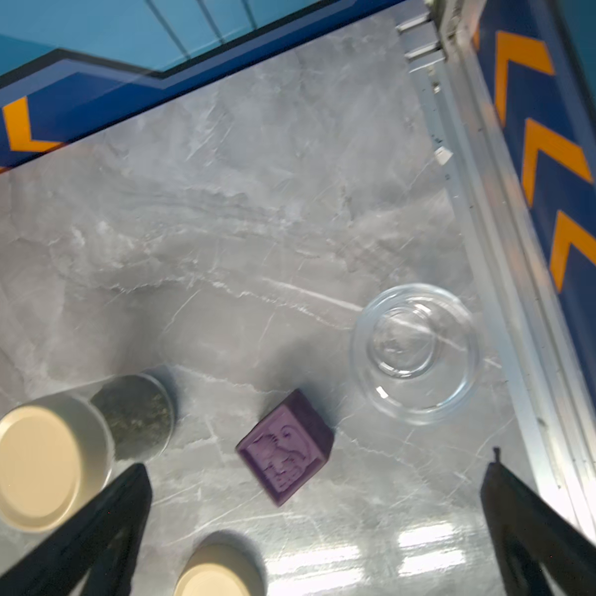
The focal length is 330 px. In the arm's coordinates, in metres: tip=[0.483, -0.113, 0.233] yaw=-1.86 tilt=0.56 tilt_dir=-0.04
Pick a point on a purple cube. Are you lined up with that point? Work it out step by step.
Purple cube: pixel (284, 450)
Where the gripper would land: (353, 369)
Gap right in the picture ≈ -0.053 m
Gap up in the picture ≈ -0.054 m
Picture right, in the arm's axes = (cos(yaw), sin(yaw)) = (cos(-1.86), sin(-1.86)) = (-0.285, -0.958)
Picture up, in the arm's axes = (-sin(yaw), cos(yaw)) = (0.958, -0.285)
Move = gap right × picture right + gap up × picture up = -0.053 × (-0.285, -0.958) + (-0.054) × (0.958, -0.285) = (-0.037, 0.066) m
Target = tip + move = (0.483, -0.113) + (-0.037, 0.066) = (0.446, -0.047) m
Distance to move = √((-0.037)² + 0.066²) = 0.076 m
Lined up (within 0.02 m)? 0.076 ≥ 0.02, so no
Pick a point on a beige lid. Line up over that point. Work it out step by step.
Beige lid: pixel (221, 572)
Where the gripper would land: (353, 369)
Gap right in the picture ≈ -0.119 m
Gap up in the picture ≈ -0.173 m
Picture right, in the arm's axes = (cos(yaw), sin(yaw)) = (cos(-1.86), sin(-1.86)) = (-0.285, -0.958)
Picture up, in the arm's axes = (-sin(yaw), cos(yaw)) = (0.958, -0.285)
Move = gap right × picture right + gap up × picture up = -0.119 × (-0.285, -0.958) + (-0.173) × (0.958, -0.285) = (-0.132, 0.163) m
Target = tip + move = (0.483, -0.113) + (-0.132, 0.163) = (0.351, 0.050) m
Distance to move = √((-0.132)² + 0.163²) = 0.210 m
Lined up already (within 0.02 m)? 0.210 ≥ 0.02, so no
